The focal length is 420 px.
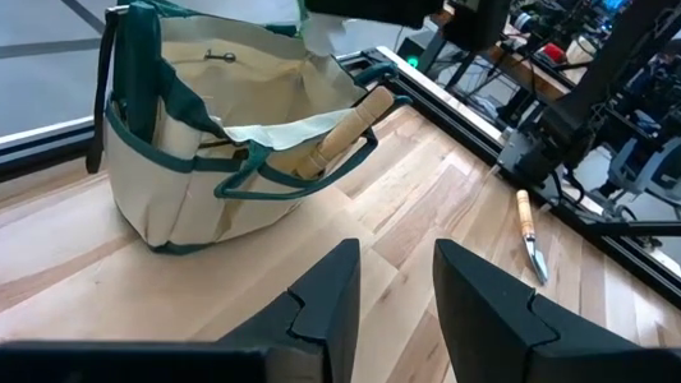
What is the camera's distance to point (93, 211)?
343 millimetres

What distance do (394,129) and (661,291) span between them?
54.2 cm

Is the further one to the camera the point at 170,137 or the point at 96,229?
the point at 96,229

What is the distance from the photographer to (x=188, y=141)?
0.870 ft

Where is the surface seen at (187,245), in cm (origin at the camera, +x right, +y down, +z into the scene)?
(-12.3, 4.4, 33.7)

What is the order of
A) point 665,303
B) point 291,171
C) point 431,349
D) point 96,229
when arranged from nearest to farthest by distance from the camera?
point 291,171, point 96,229, point 431,349, point 665,303

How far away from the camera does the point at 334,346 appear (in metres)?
0.065

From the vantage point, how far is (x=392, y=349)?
0.370 metres

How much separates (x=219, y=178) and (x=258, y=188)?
2.8 centimetres

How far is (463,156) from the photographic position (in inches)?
28.61

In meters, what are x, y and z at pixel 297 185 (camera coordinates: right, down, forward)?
(-0.032, -0.004, 0.311)

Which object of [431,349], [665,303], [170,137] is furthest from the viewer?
[665,303]

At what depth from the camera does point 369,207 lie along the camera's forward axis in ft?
1.658

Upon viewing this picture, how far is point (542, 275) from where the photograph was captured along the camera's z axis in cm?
55.2

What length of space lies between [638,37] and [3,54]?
2039 mm

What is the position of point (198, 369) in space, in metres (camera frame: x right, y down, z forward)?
(-0.012, 0.015, 0.035)

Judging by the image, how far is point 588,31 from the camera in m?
1.766

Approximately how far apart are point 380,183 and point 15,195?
37.8 centimetres

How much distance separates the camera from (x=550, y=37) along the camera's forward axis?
5.392 feet

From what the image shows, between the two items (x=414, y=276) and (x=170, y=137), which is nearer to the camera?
(x=170, y=137)

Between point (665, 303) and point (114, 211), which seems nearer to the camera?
point (114, 211)

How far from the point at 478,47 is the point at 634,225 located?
1.957 ft

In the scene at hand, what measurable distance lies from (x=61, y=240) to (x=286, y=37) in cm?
24.6
